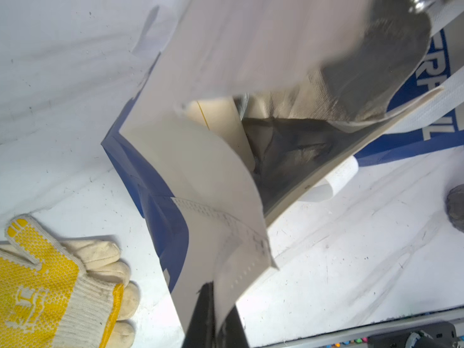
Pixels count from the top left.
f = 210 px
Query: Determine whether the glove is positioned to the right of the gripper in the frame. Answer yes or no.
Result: No
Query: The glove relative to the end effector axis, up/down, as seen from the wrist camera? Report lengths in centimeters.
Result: Down by 14.9 cm
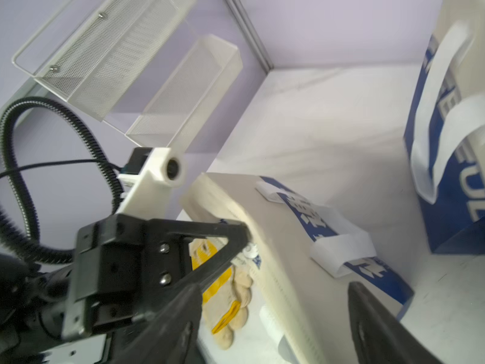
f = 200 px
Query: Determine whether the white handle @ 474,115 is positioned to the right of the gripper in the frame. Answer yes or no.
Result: Yes
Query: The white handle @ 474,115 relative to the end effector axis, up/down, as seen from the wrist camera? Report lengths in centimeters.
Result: Up by 5.9 cm
